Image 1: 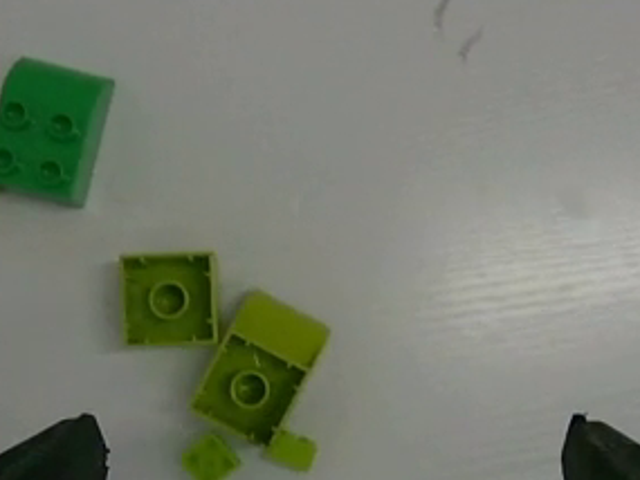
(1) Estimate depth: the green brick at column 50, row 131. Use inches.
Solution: 11.9 inches.
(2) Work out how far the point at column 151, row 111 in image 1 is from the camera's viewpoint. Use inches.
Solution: 12.8 inches.
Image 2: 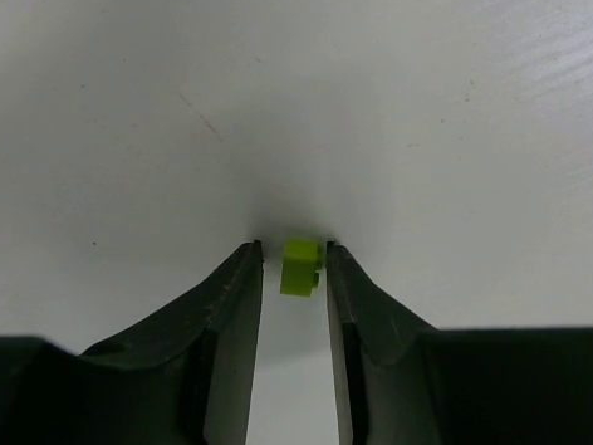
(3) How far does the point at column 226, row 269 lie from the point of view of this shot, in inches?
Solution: 4.8 inches.
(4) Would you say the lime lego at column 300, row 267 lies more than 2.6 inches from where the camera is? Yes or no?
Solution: Yes.
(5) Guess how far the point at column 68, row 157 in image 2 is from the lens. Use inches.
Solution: 5.3 inches.
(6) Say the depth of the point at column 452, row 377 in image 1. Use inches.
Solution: 12.6 inches.
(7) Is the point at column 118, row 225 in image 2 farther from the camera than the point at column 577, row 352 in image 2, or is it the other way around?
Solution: The point at column 118, row 225 in image 2.
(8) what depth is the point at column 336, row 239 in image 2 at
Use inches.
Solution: 5.7 inches.
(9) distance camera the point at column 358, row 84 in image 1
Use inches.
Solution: 13.0 inches.
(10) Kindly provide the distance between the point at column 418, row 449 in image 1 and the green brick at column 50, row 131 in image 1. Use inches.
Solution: 6.7 inches.
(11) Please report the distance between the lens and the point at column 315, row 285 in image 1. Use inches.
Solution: 12.7 inches.
